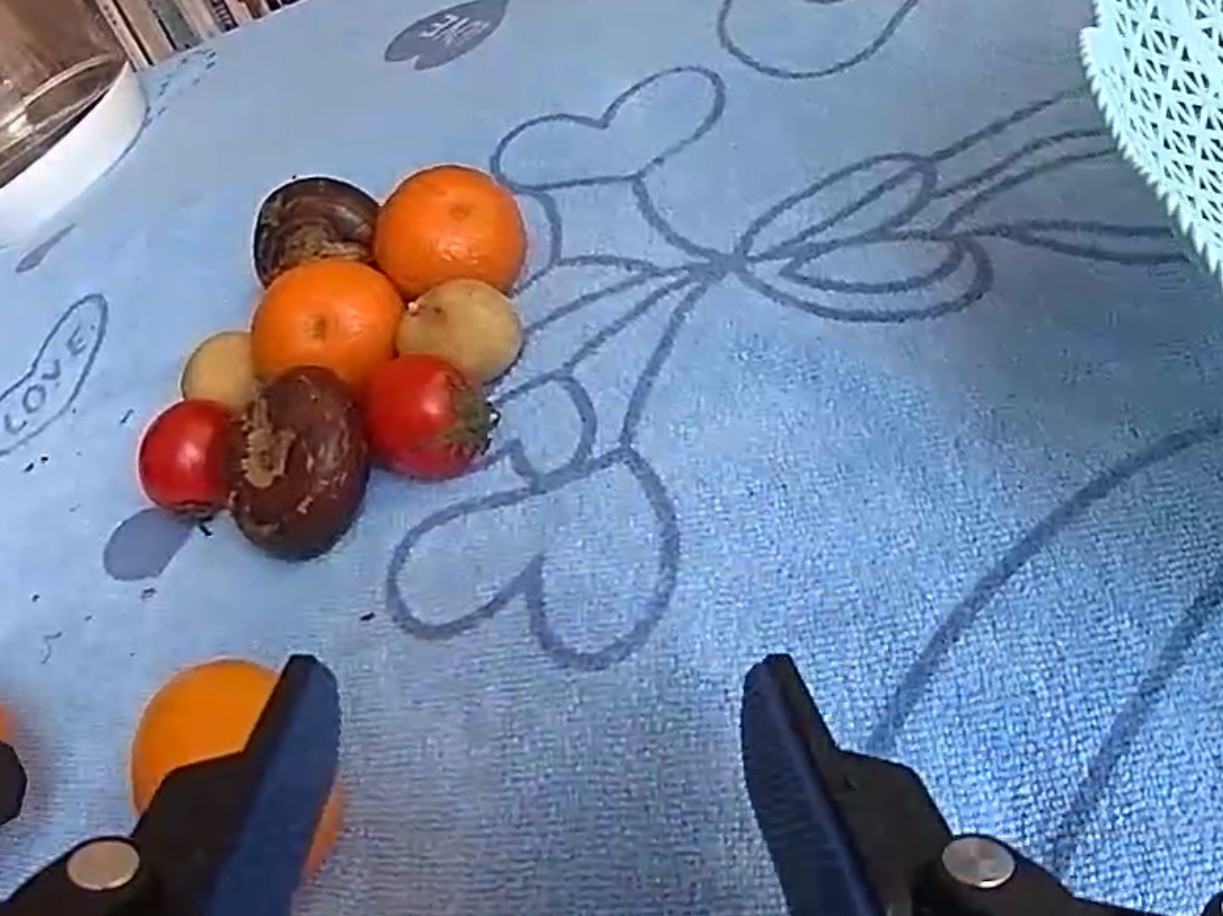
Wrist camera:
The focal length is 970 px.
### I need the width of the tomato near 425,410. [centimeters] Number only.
2.7

